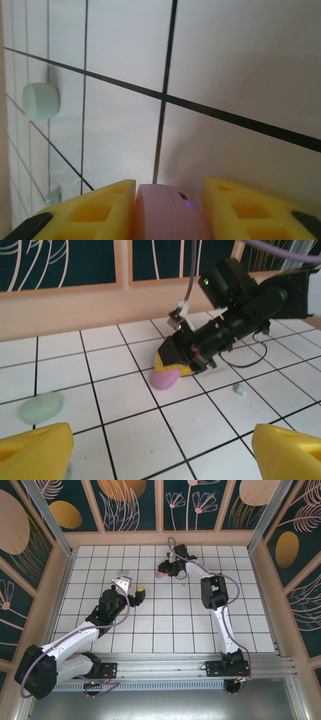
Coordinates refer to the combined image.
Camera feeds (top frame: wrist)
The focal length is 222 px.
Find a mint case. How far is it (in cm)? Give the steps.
Position in the image: (40, 101)
Opposite edges: (41, 83), (41, 120)
Span in the image = 120 - 83 = 37 px
Physical span ≈ 4.0 cm
Depth = focal length * physical span / span in the image = 222 * 4.0 / 37 = 24.0 cm
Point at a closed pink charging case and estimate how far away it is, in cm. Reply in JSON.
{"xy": [167, 212], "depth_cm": 7.8}
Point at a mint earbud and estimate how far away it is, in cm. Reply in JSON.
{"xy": [53, 196], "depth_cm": 26.3}
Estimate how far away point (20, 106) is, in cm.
38.5
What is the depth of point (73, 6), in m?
0.194
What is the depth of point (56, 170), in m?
0.267
